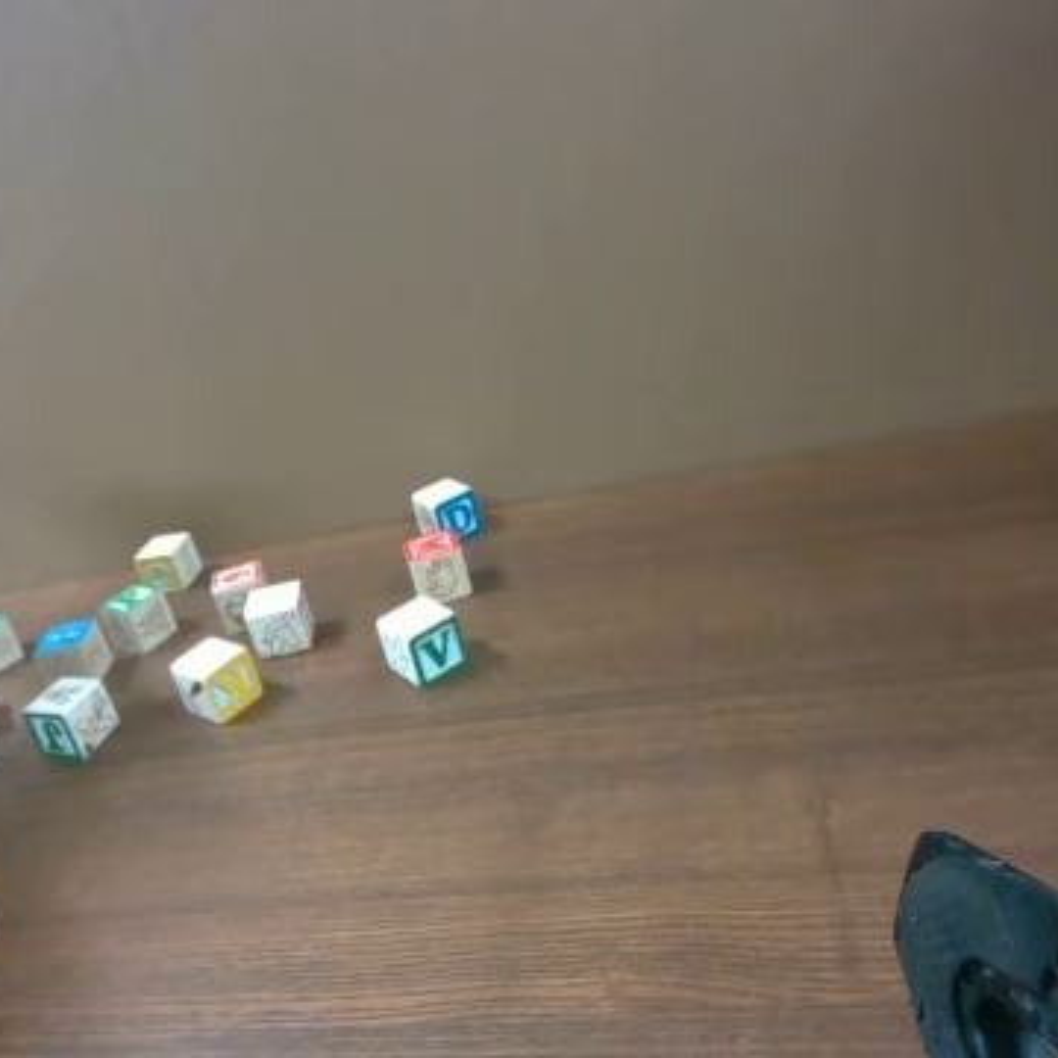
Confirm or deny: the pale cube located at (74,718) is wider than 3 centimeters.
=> yes
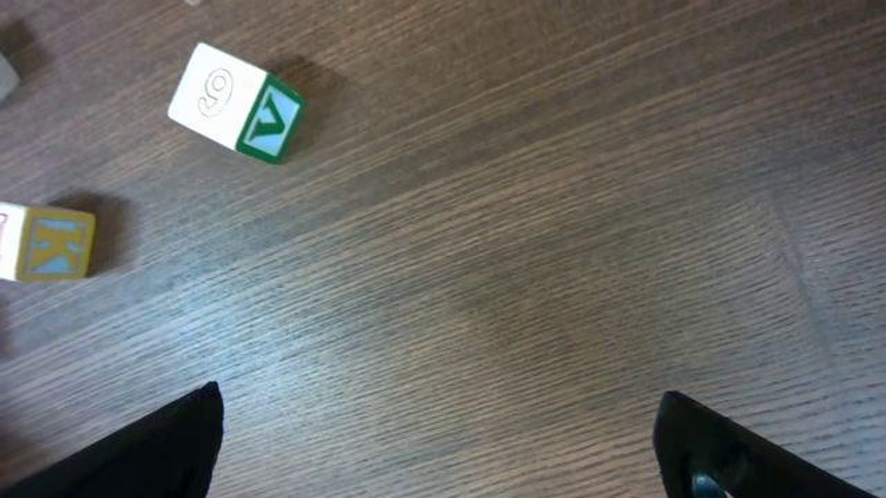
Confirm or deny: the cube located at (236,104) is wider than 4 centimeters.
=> no
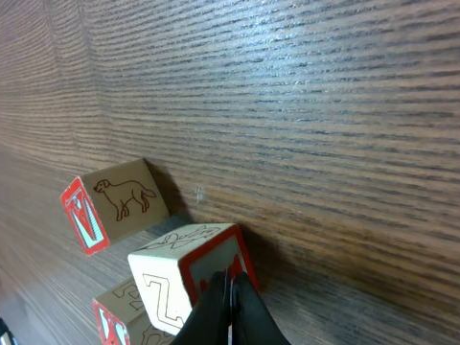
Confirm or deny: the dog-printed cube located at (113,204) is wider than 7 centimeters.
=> no
